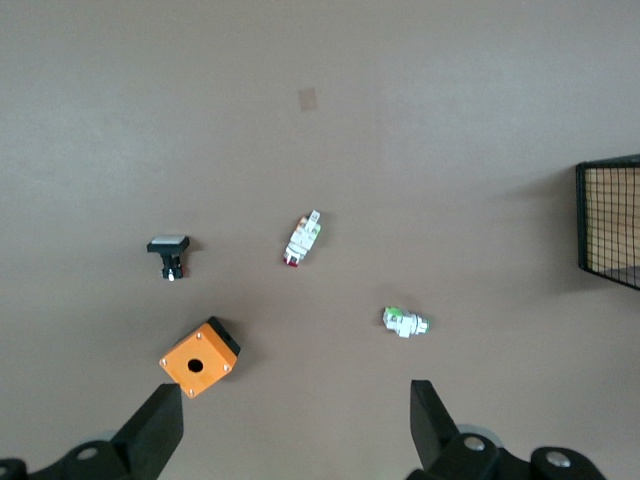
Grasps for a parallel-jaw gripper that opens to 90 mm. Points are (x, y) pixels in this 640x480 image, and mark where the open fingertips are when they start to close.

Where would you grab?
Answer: [[287, 229], [318, 245]]

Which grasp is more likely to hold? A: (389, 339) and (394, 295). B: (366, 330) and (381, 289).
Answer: A

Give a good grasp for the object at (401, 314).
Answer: [[390, 340], [414, 297]]

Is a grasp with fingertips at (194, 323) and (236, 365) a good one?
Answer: Yes

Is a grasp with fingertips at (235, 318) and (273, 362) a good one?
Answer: No

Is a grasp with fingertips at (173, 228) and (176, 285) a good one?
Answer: Yes

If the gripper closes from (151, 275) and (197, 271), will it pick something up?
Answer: Yes

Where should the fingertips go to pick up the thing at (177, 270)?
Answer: [[142, 248], [199, 254]]

